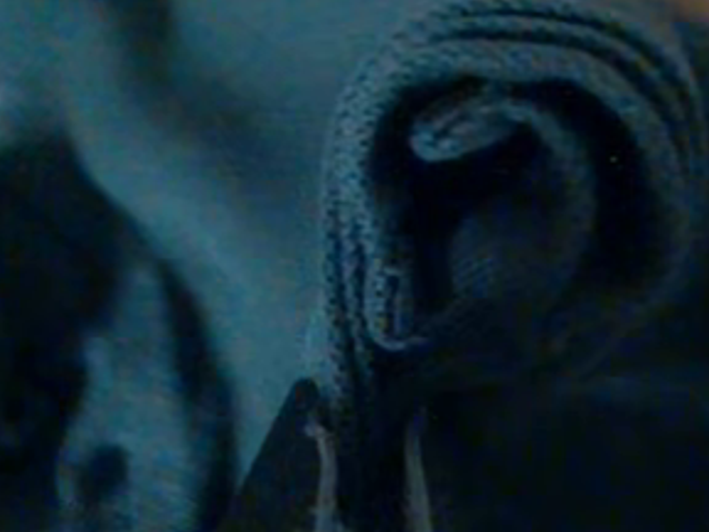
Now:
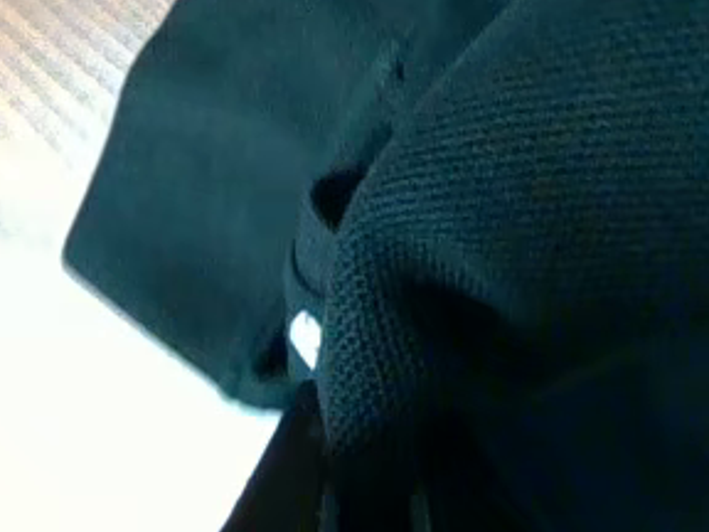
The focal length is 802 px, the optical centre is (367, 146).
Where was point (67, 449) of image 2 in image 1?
out of view
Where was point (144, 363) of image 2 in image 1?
out of view
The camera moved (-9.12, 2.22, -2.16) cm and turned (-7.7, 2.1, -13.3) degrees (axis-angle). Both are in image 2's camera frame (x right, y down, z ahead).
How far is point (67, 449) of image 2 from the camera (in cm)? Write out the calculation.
Match in image 1: out of view, so can't triangulate
Depth by eye ≈ 24.9 cm
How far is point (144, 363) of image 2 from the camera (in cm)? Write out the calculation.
Match in image 1: out of view, so can't triangulate
Depth by eye ≈ 23.6 cm
